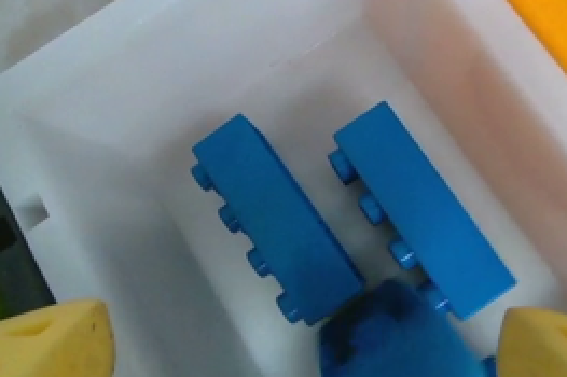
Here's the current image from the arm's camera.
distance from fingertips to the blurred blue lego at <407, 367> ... 6.3cm
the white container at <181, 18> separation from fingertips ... 8.6cm
